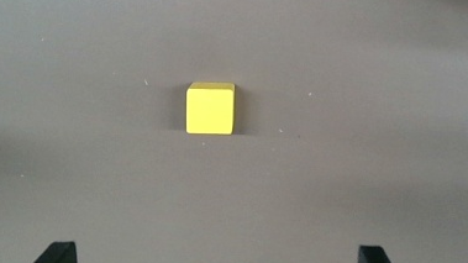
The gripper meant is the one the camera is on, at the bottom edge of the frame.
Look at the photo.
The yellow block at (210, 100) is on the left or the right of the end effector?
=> left
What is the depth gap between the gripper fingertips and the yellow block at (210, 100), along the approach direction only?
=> roughly 35.6 cm
